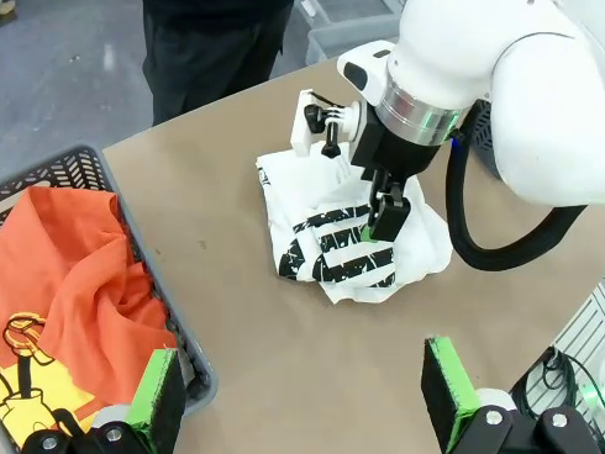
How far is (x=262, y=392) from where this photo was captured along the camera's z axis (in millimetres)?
511

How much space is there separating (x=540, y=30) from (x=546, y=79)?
1.74 inches

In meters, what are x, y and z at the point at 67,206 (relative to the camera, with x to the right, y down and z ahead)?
(-0.254, -0.020, 0.436)

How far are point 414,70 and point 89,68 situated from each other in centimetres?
165.7

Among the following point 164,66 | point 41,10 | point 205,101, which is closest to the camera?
point 164,66

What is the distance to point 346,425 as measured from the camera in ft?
1.70

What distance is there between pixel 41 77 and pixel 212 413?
1634 mm

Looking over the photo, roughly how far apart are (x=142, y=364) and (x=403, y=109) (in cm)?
32.0

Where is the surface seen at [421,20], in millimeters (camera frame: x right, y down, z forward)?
(88, -150, 294)

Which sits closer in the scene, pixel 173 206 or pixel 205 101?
pixel 173 206

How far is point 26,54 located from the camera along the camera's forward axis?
1546mm

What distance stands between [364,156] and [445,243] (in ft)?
0.75

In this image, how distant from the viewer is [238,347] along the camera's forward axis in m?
0.52

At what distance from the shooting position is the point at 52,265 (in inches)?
15.39

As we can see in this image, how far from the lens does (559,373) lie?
76.1 centimetres

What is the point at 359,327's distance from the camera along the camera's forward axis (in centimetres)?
56.6

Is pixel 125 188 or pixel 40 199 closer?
pixel 40 199

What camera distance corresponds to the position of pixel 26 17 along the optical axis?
161.1 centimetres

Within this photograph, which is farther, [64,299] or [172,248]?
[172,248]

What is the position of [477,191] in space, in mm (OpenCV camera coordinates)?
(284, -56, 687)

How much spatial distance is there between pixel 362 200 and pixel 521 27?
0.33 m

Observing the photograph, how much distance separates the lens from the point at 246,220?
1.916ft

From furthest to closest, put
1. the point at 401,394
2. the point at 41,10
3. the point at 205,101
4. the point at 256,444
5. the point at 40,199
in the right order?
the point at 41,10 > the point at 205,101 > the point at 401,394 > the point at 256,444 > the point at 40,199
